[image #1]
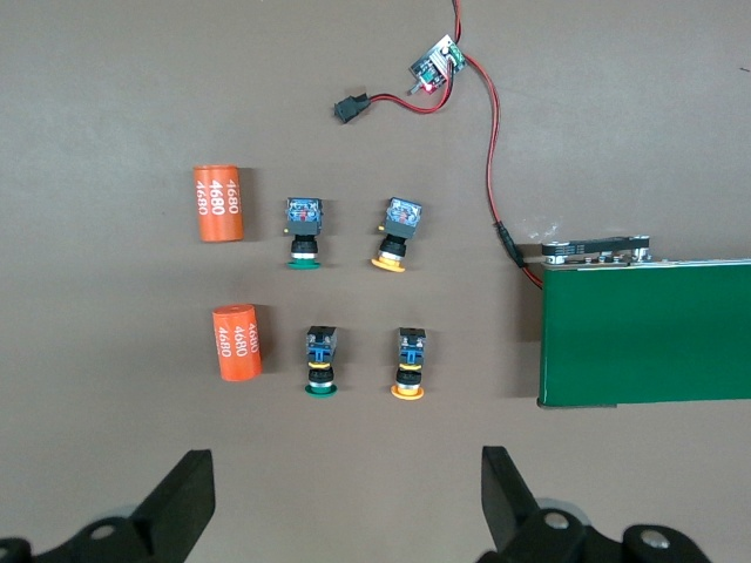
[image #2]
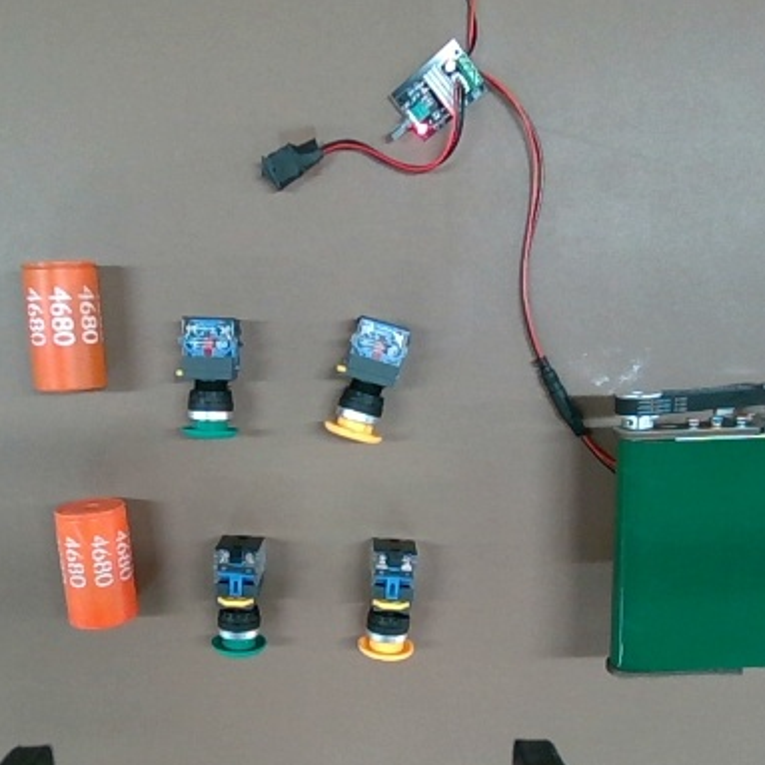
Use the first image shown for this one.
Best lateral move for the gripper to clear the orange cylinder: right.
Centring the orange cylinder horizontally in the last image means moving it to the right.
